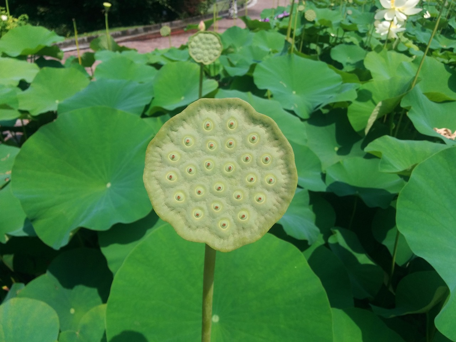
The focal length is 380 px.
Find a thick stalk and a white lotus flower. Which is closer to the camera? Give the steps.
Thick stalk: at (428, 45), depth ≈ 116.0 cm
White lotus flower: at (389, 27), depth ≈ 174.9 cm
Depths: 116.0 < 174.9
Answer: thick stalk
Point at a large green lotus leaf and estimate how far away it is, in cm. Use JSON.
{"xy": [83, 172], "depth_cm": 105.4}
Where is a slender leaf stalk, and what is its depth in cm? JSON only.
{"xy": [77, 42], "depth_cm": 202.5}
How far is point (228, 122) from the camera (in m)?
0.50
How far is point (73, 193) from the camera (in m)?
1.03
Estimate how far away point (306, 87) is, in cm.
155.3
